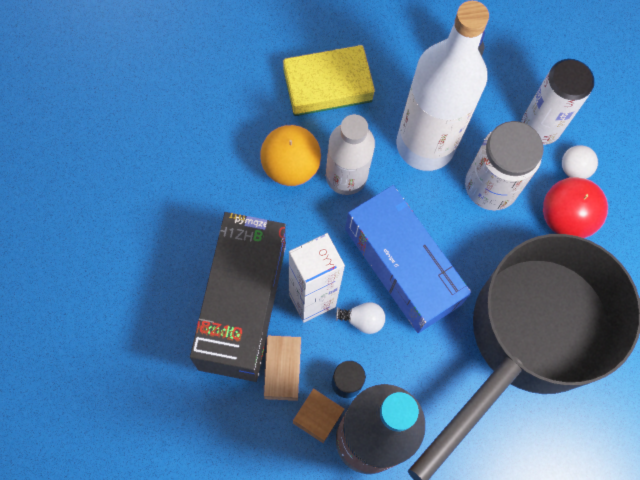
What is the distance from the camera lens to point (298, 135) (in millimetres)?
1040

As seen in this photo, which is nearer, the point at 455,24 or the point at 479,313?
the point at 455,24

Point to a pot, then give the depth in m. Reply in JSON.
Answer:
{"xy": [545, 326], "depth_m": 1.043}

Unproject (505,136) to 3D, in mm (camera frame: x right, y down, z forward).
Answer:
(208, -116, 981)

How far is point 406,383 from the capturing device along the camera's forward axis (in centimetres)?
102.2

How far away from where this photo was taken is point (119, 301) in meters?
1.04

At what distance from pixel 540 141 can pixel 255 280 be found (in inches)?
13.96

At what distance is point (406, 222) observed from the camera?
101.3 cm

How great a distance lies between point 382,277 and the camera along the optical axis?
1.04 meters

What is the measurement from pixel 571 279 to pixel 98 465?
597 millimetres

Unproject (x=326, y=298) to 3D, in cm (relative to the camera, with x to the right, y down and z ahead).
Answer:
(0.7, 6.5, 97.5)

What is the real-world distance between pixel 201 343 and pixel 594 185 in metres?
0.50

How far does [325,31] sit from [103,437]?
585mm

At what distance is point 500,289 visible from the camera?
1.05 meters

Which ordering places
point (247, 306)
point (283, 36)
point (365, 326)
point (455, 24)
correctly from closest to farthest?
point (455, 24)
point (247, 306)
point (365, 326)
point (283, 36)

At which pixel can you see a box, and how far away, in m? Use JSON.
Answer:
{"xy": [314, 277], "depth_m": 0.865}

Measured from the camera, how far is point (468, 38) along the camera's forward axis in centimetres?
84.1

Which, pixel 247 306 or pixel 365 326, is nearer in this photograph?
pixel 247 306

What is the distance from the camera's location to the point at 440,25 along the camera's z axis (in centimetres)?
116.6
